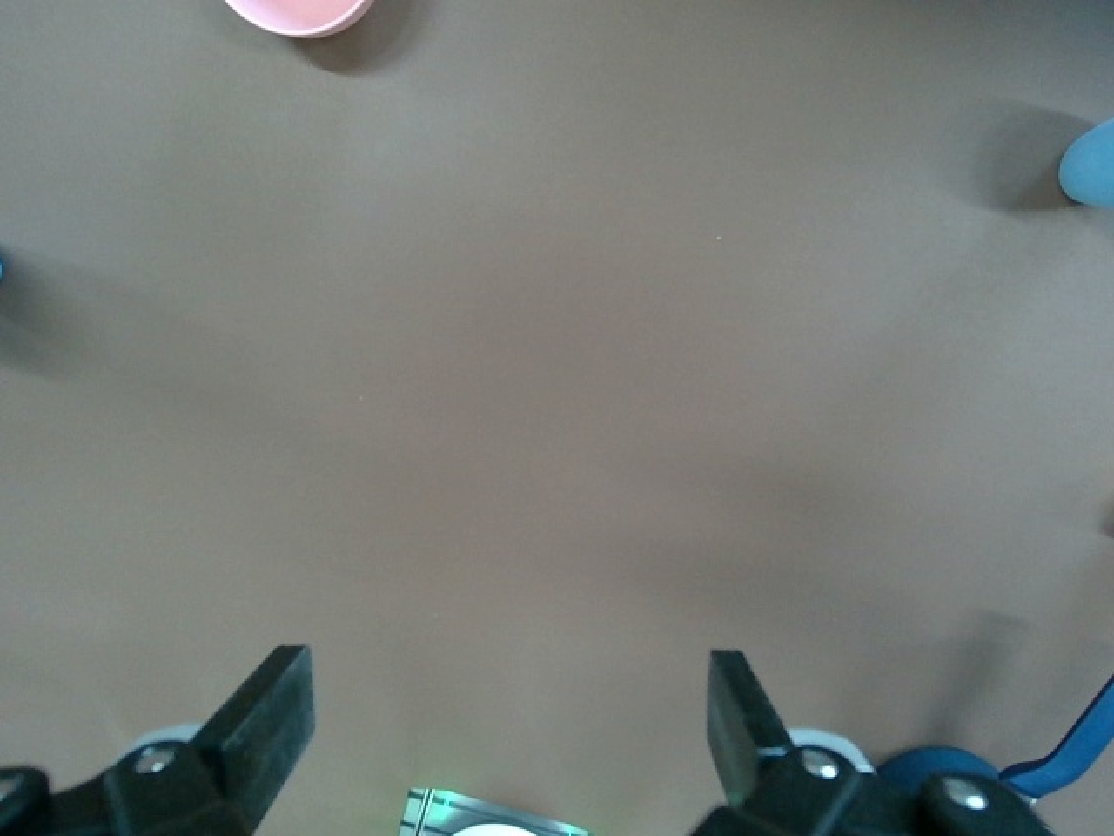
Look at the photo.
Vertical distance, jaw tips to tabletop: 43.7 cm
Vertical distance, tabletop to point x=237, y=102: 0.0 cm
